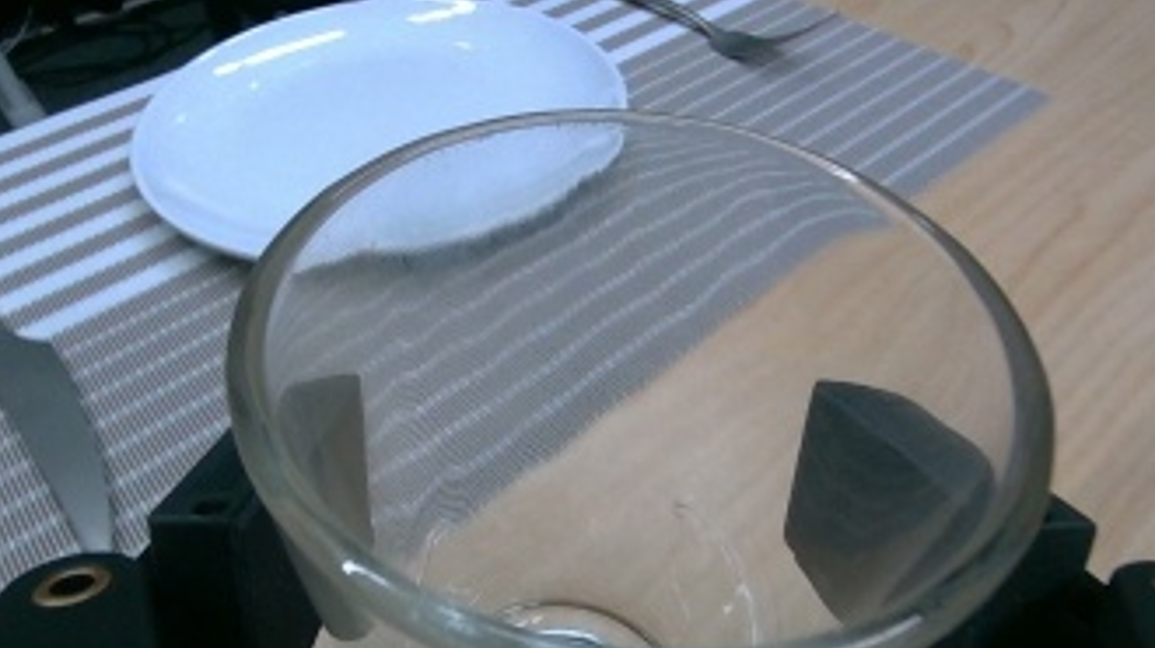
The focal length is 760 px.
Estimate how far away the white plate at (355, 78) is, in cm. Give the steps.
True size ≈ 19.5 cm
Edges: (142, 188), (550, 21)
Size in the image = √((550 − 142)² + (188 − 21)²) = 441 px
Depth = focal length × true size / size in the image = 760 × 19.5 / 441 = 33.6 cm
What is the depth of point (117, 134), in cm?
34.2
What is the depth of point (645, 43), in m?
0.375
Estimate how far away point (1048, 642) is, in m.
0.073
